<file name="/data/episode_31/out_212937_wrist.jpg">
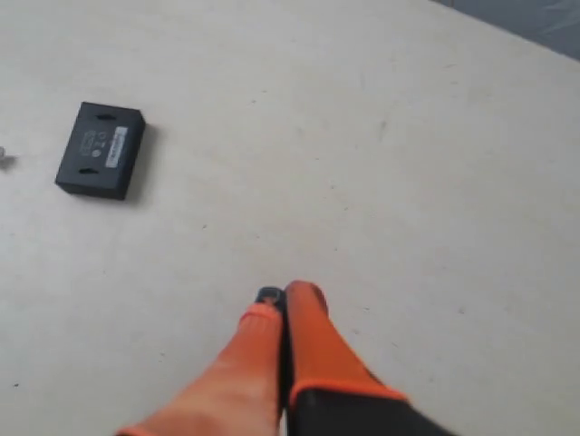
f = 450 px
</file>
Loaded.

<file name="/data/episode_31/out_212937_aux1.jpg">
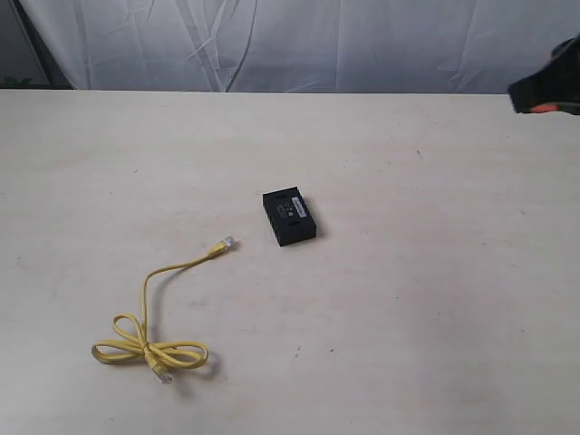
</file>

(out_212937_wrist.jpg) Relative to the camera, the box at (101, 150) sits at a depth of 15.6 inches.
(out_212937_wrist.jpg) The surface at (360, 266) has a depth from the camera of 14.7 inches.
